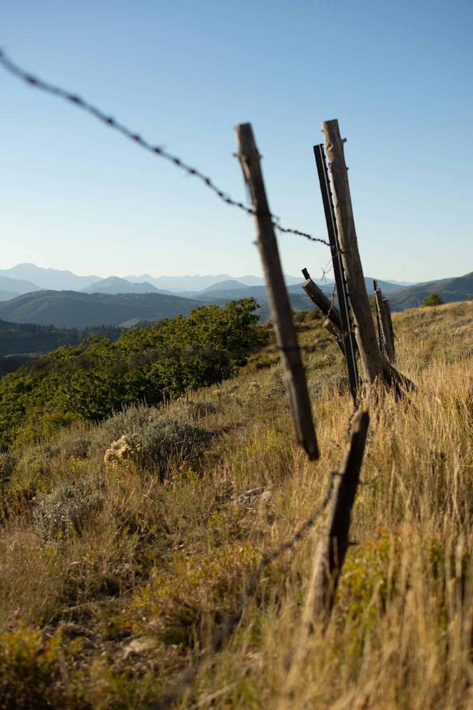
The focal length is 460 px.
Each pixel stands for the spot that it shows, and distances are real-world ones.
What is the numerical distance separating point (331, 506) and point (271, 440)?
321 centimetres

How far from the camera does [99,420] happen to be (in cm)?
1634

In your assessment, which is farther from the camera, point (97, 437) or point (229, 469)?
point (97, 437)

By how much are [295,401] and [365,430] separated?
624mm

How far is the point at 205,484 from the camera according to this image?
5082 millimetres

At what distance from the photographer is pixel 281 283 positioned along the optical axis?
218cm

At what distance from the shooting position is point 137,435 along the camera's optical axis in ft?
22.0

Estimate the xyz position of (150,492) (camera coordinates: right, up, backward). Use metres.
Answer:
(-0.90, -1.43, -4.84)

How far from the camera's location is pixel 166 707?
2121 mm

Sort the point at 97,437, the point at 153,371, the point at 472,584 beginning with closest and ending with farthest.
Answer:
the point at 472,584 < the point at 97,437 < the point at 153,371

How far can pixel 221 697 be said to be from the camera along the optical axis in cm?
213

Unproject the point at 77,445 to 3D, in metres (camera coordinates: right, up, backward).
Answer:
(-2.97, -1.69, -8.68)

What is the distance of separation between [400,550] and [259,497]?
7.19ft

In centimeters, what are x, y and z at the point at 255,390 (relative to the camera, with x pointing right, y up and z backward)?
(46, -85, -1106)

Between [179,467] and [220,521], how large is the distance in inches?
67.3

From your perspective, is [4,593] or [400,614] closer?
[400,614]

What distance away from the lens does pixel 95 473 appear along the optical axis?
597 cm

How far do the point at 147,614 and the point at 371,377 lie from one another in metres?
2.72

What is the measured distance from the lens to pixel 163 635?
2764 mm

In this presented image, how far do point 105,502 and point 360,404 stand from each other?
2682 mm

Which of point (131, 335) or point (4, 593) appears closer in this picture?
point (4, 593)

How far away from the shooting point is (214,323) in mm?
17875

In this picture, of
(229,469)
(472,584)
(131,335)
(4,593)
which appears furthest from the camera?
(131,335)
